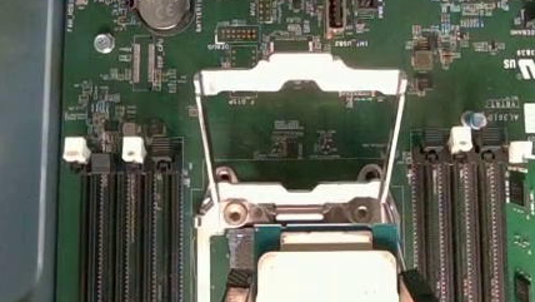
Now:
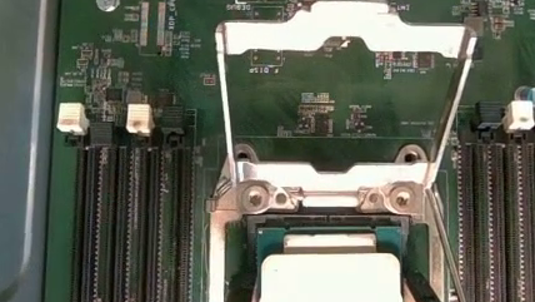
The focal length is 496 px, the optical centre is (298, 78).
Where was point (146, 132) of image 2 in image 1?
[139, 160]
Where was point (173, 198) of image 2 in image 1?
[164, 216]
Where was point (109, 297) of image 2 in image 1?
[111, 301]
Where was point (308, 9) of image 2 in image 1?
[267, 60]
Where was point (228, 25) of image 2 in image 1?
[203, 73]
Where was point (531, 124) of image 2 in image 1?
[470, 147]
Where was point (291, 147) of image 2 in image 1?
[267, 167]
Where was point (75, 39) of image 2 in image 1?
[77, 78]
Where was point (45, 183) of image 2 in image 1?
[54, 204]
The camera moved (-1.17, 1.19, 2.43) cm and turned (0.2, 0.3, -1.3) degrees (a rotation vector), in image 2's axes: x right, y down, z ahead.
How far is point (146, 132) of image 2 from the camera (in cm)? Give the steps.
Match in image 1: (139, 160)
Lens distortion: small
Without the rotation = (139, 160) rotated by (-0.2, -0.3, 1.3) degrees = (134, 158)
Disparity in y = 158 - 132 = 26 px
Pixels from centre = 158 - 78 = 80 px
Depth = (focal length * move down - pixels from centre * move ahead) / disparity = (496 * 1.19 - 80 * 2.43) / 26 = (590.24 - 194.4) / 26 = 395.84 / 26 = 15.2 cm
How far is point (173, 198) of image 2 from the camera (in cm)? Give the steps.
Match in image 1: (164, 216)
Lens distortion: small
Without the rotation = (164, 216) rotated by (-0.2, -0.3, 1.3) degrees = (158, 215)
Disparity in y = 215 - 198 = 17 px
Pixels from centre = 215 - 78 = 137 px
Depth = (focal length * move down - pixels from centre * move ahead) / disparity = (496 * 1.19 - 137 * 2.43) / 17 = (590.24 - 332.91) / 17 = 257.33 / 17 = 15.1 cm
